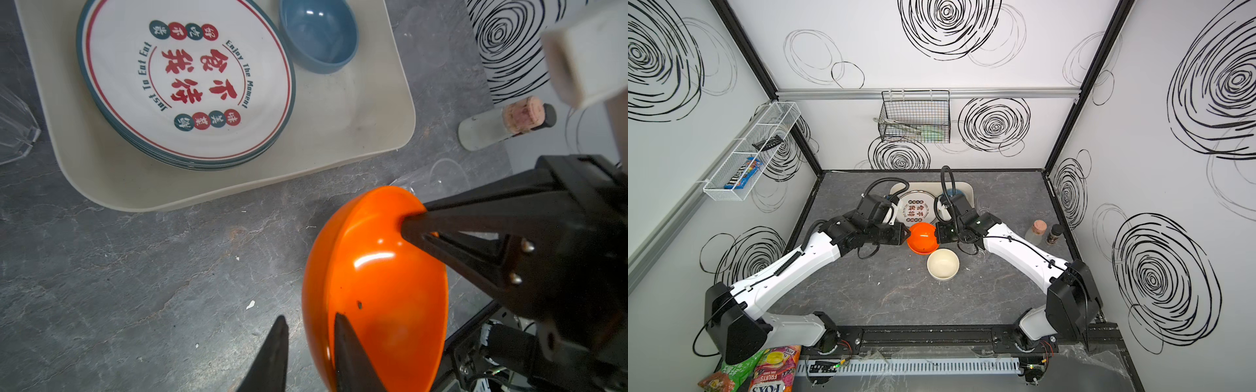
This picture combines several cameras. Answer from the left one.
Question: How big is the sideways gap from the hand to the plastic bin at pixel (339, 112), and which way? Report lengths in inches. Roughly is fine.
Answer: 2 to the right

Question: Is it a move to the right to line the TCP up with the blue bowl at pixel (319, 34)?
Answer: Yes.

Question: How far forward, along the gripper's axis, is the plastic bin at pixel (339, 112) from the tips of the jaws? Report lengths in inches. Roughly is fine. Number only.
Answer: 12

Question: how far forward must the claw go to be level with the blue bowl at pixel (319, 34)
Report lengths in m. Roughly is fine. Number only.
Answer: 0.34

